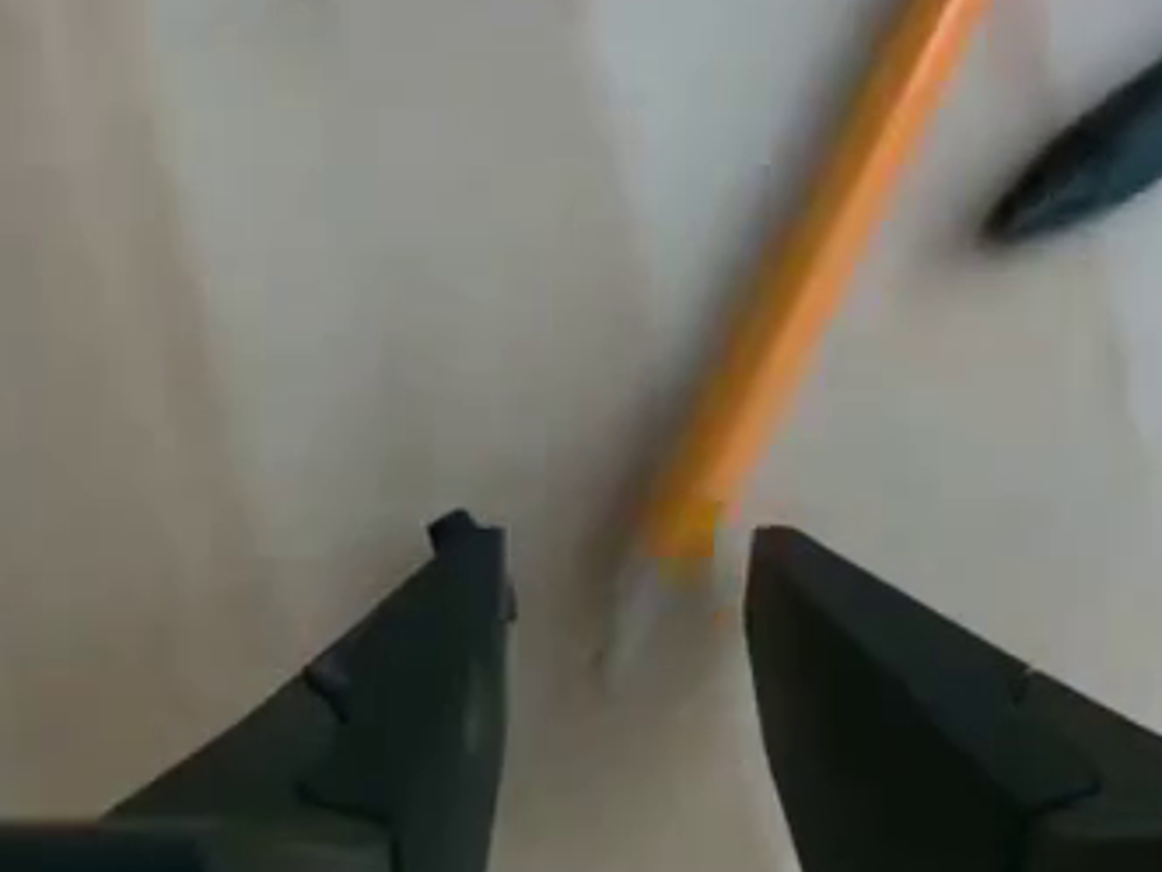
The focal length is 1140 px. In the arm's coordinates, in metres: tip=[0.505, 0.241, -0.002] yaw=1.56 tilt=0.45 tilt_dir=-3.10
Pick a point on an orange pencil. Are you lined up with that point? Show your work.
Orange pencil: at (859, 159)
Spot straight below the gripper: (648, 593)
Gap right in the picture: about 0.022 m
Gap up in the picture: about 0.043 m
Picture right, in the arm's axes = (cos(yaw), sin(yaw)) = (cos(1.56), sin(1.56)) = (0.011, 1.000)
Picture up, in the arm's axes = (-sin(yaw), cos(yaw)) = (-1.000, 0.011)
Move = gap right * picture right + gap up * picture up = 0.022 * (0.011, 1.000) + 0.043 * (-1.000, 0.011) = (-0.043, 0.022) m
Goal = tip + move = (0.505, 0.241) + (-0.043, 0.022) = (0.462, 0.263) m
Length of the move = sqrt((-0.043)^2 + 0.022^2) = 0.048 m
Lined up (within 0.02 m)? 0.048 >= 0.02, so no
